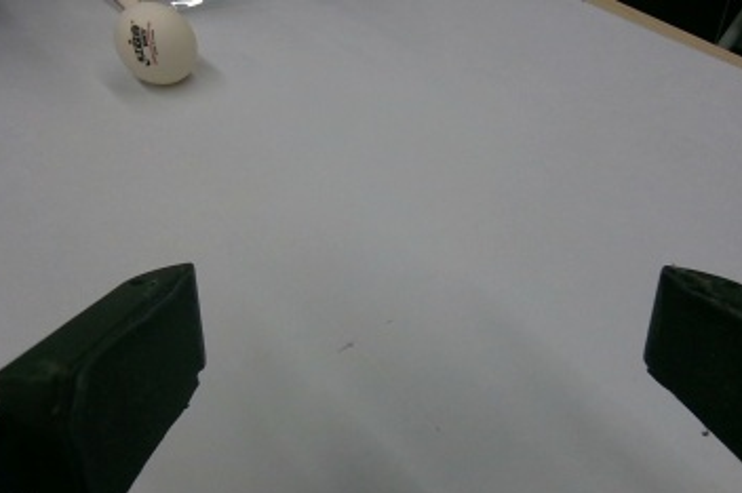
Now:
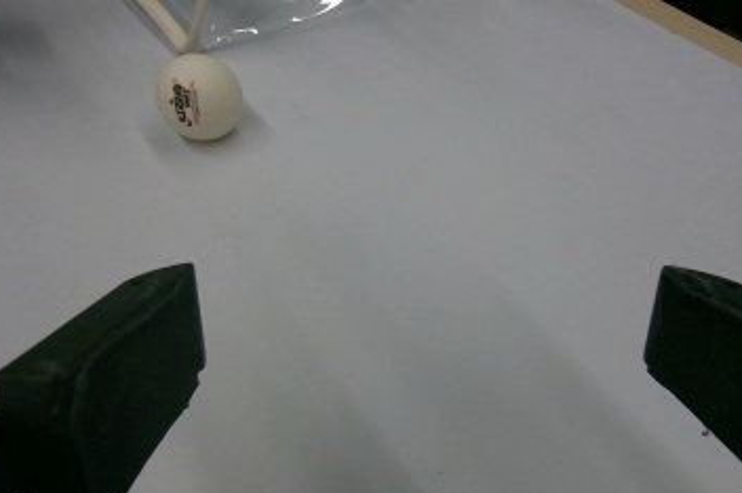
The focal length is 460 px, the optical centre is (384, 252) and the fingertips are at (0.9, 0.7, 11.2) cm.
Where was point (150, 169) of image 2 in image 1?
[113, 113]
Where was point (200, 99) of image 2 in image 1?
[157, 39]
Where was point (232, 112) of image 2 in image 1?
[187, 56]
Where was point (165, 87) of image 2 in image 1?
[124, 28]
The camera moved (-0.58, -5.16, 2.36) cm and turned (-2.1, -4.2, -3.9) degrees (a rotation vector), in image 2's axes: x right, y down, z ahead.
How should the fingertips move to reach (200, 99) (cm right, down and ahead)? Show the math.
Match in image 1: (157, 39)
Lens distortion: small
Corrected for the turn = (157, 39) rotated by (2.1, 4.2, 3.9) degrees = (209, 12)
Parallax in y = 12 − 99 = -87 px
Pixels from centre = 12 − 252 = -240 px
Depth = (focal length × move down − pixels from centre × move ahead) / parallax = (460 × (-5.16) − (-240) × 2.36) / (-87) = (-2373.6 − (-566.4)) / (-87) = -1807.2 / (-87) = 20.8 cm
Right of the camera = (x − centre x) × depth / focal length = (200 − 384) × 20.8 / 460 = -8.3 cm
Down from the camera = (y − centre y) × depth / focal length = (99 − 252) × 20.8 / 460 = -6.9 cm
From the fingertips = (right, down, depth) − fingertips = (-8.3, -6.9, 20.8) − (0.9, 0.7, 11.2) = (-9.2, -7.6, 9.6) cm
If I closed now, would that point be between the fingertips? no
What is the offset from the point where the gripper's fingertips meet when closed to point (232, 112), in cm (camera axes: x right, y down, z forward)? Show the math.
Match in image 1: (187, 56)
Lens distortion: small
Corrected for the turn = (187, 56) rotated by (2.1, 4.2, 3.9) degrees = (237, 30)
Parallax in y = 30 − 112 = -82 px
Pixels from centre = 30 − 252 = -222 px
Depth = (focal length × move down − pixels from centre × move ahead) / parallax = (460 × (-5.16) − (-222) × 2.36) / (-82) = (-2373.6 − (-523.92)) / (-82) = -1849.68 / (-82) = 22.6 cm
Right of the camera = (x − centre x) × depth / focal length = (232 − 384) × 22.6 / 460 = -7.5 cm
Down from the camera = (y − centre y) × depth / focal length = (112 − 252) × 22.6 / 460 = -6.9 cm
From the fingertips = (right, down, depth) − fingertips = (-7.5, -6.9, 22.6) − (0.9, 0.7, 11.2) = (-8.4, -7.6, 11.4) cm
If I closed now, would that point be between the fingertips? no
